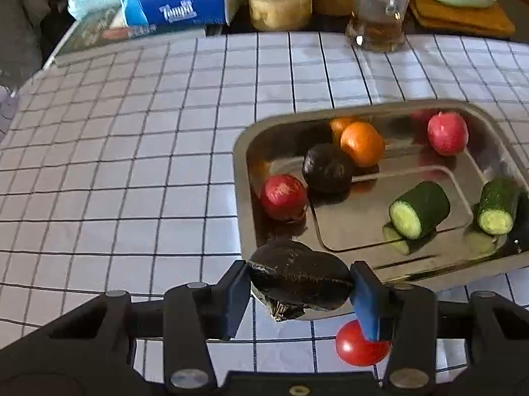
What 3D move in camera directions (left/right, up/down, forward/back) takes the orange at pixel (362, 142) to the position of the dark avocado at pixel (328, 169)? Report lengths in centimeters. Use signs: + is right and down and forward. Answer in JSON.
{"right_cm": -2.9, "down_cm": 2.4, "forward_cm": -0.8}
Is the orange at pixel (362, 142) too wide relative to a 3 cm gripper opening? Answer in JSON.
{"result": true}
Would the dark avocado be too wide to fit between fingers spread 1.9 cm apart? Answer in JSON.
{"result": true}
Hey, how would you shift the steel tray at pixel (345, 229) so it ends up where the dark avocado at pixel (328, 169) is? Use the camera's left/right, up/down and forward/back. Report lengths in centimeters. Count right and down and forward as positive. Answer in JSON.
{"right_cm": -1.4, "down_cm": -5.0, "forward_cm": 0.5}
